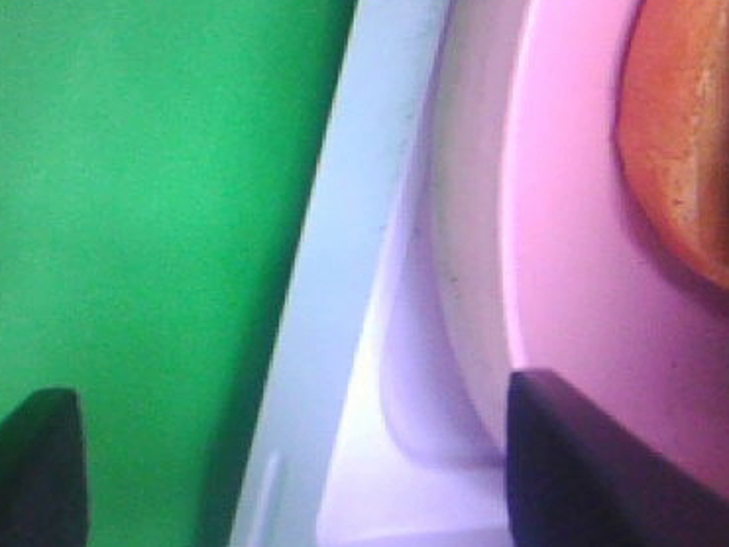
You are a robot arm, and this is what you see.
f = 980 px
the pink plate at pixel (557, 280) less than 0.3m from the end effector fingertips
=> Yes.
